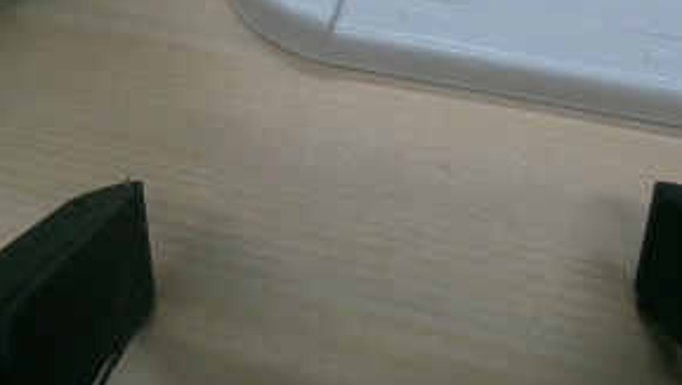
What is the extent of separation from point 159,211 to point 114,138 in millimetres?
22

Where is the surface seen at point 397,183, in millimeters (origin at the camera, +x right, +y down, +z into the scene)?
(12, -2, 107)

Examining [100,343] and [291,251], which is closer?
[100,343]

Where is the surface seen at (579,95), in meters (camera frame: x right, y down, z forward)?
(0.052, -0.021, 0.110)

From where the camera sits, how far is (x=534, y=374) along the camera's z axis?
0.09 metres

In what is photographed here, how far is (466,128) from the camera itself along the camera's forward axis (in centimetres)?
11.2

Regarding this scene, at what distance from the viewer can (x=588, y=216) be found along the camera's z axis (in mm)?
103

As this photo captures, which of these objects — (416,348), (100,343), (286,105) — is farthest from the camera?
(286,105)

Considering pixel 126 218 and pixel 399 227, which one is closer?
pixel 126 218

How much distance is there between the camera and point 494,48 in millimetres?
108

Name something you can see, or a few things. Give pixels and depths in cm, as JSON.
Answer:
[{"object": "white lid", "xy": [555, 12], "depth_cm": 11.4}]

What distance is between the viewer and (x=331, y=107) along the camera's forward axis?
0.377 feet

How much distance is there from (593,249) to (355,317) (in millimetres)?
48

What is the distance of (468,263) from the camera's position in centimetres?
10.0

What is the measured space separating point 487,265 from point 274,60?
0.220 ft

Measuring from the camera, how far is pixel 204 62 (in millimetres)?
121

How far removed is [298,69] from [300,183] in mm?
29

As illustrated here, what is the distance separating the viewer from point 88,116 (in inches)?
4.56
